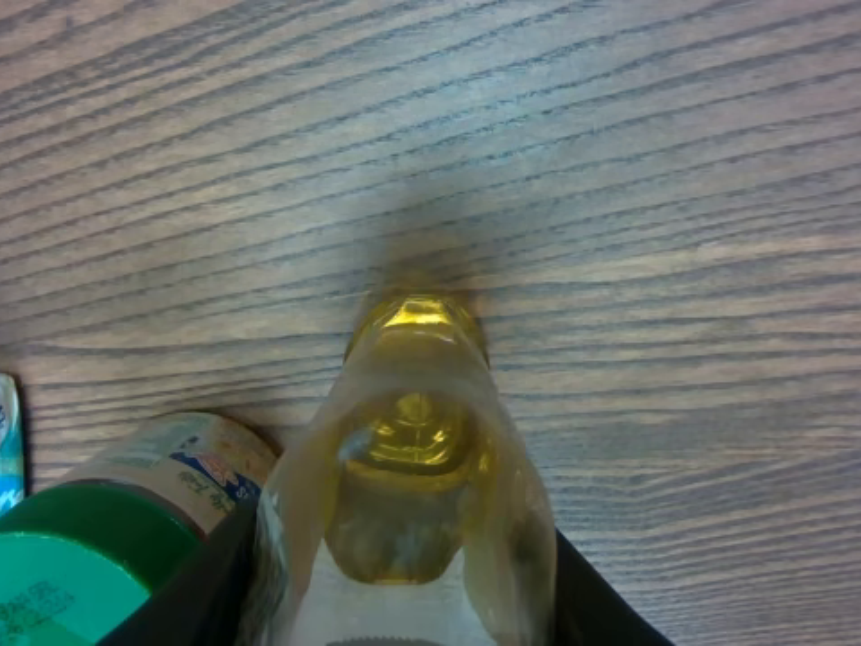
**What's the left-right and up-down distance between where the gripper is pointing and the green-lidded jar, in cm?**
8 cm to the left and 3 cm down

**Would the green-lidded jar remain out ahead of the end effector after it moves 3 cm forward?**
No

